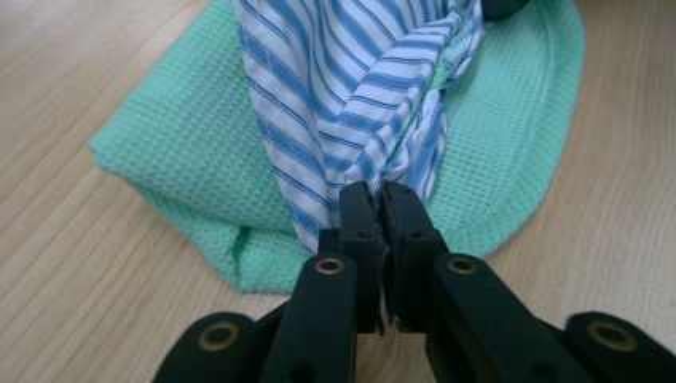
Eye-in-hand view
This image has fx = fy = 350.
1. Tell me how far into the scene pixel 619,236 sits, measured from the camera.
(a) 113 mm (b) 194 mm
(a) 113 mm
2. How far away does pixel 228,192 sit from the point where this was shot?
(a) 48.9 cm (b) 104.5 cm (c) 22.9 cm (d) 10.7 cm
(d) 10.7 cm
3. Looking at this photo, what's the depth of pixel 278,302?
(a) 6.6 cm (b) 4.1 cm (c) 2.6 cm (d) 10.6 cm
(d) 10.6 cm
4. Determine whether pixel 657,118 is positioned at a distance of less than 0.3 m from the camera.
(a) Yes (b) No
(a) Yes
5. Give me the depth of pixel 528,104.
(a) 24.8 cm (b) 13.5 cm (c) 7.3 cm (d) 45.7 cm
(b) 13.5 cm
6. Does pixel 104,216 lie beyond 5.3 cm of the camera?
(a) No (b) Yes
(b) Yes
